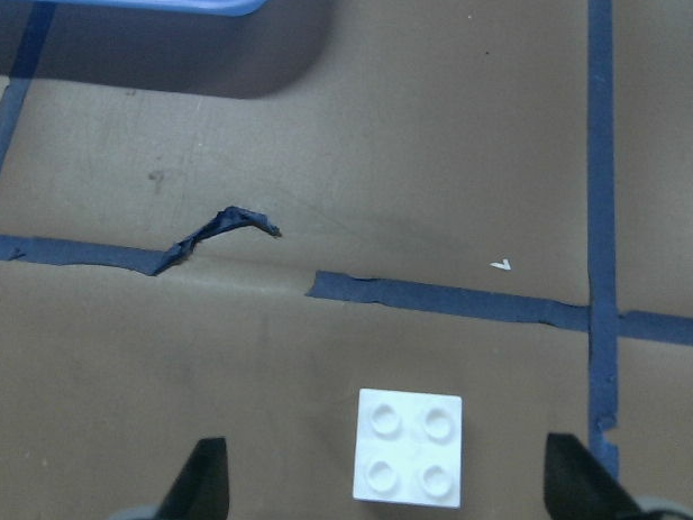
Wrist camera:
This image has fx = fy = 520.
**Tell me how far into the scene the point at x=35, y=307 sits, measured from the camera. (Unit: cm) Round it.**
I'd estimate 19 cm.

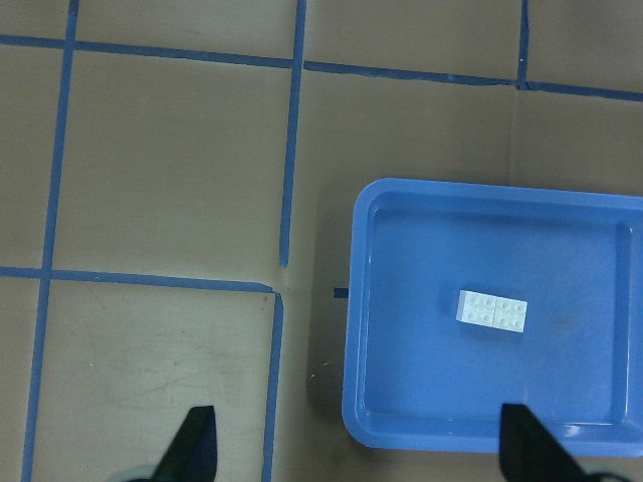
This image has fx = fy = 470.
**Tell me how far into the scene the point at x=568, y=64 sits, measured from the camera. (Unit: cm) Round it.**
I'd estimate 52 cm.

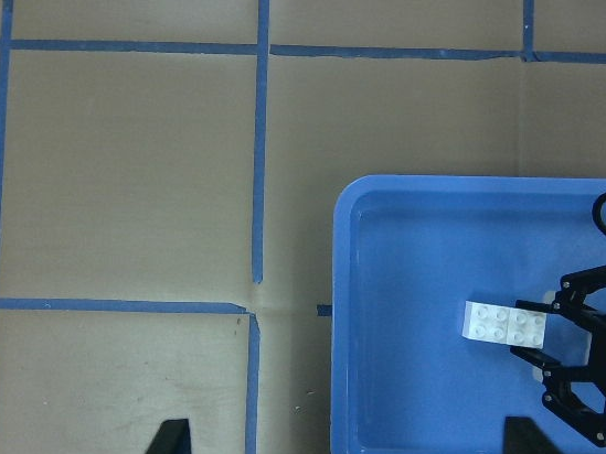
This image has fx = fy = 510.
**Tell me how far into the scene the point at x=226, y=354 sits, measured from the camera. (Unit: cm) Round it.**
I'd estimate 46 cm.

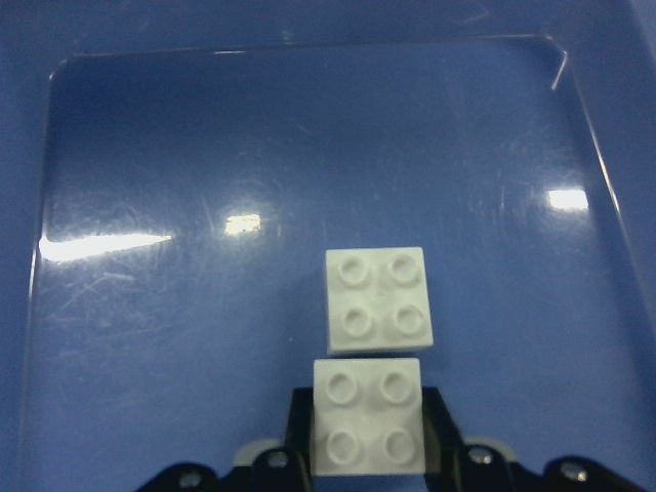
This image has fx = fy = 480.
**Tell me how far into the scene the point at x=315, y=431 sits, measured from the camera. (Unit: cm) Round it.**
I'd estimate 14 cm.

